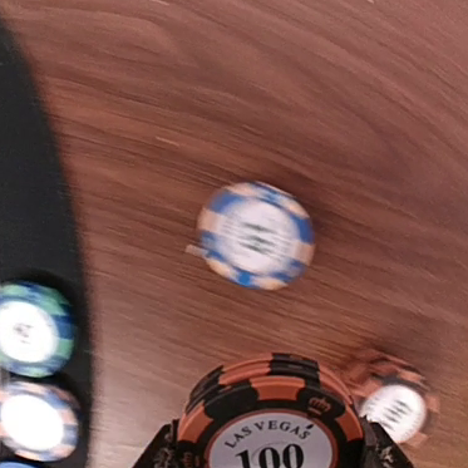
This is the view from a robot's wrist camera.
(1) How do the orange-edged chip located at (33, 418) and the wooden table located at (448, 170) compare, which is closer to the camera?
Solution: The orange-edged chip is closer to the camera.
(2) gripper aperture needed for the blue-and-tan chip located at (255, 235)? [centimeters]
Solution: Around 4.5 cm across.
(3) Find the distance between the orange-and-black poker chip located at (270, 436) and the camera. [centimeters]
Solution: It's about 7.7 cm away.
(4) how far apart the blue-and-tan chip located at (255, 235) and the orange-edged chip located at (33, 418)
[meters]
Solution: ~0.128 m
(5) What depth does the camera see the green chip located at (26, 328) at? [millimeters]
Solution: 155 mm from the camera.
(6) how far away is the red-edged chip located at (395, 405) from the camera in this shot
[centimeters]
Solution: Roughly 15.5 cm from the viewpoint.
